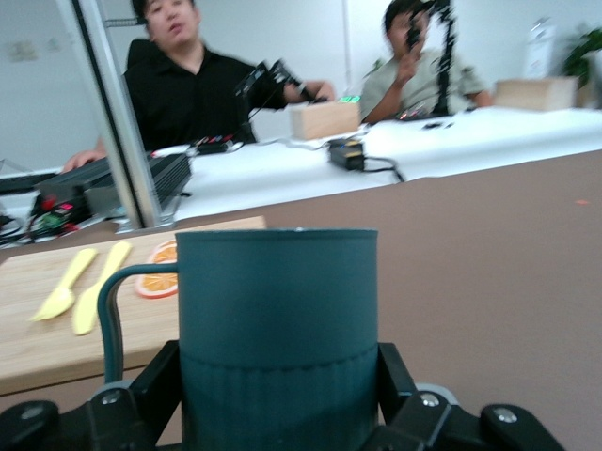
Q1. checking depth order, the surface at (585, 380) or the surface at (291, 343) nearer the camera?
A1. surface at (291, 343)

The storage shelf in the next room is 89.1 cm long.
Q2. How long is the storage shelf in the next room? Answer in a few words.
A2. 89.1 cm

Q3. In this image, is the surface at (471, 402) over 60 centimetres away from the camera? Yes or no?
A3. no

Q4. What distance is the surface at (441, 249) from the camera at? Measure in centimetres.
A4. 40.4

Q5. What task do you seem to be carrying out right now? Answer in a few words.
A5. Gripping a mug

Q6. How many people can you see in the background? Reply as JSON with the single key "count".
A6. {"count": 2}

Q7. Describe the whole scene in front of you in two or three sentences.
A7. A dark teal mug is between the black jaws of the gripper, above a brown surface. To the left is a wooden board with two yellow utensils and what looks like an orange slice. Behind it, two people sit at a long white table holding electronic equipment and wooden blocks or boxes.

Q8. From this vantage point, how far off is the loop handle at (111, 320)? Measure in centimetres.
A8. 14.7

